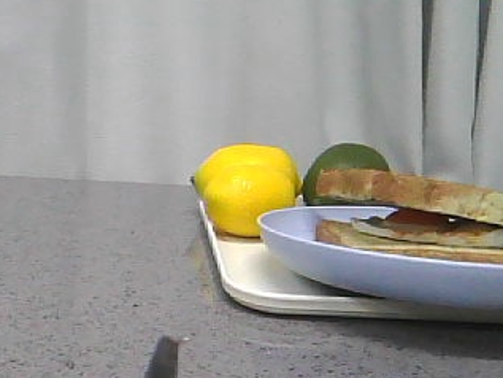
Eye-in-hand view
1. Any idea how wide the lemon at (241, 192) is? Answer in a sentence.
The lemon at (241, 192) measures 6.8 centimeters across.
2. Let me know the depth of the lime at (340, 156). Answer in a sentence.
The distance between the lens and the lime at (340, 156) is 63.9 centimeters.
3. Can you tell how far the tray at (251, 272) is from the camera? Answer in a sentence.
Along the camera's viewing axis, the tray at (251, 272) is 52.8 centimeters out.
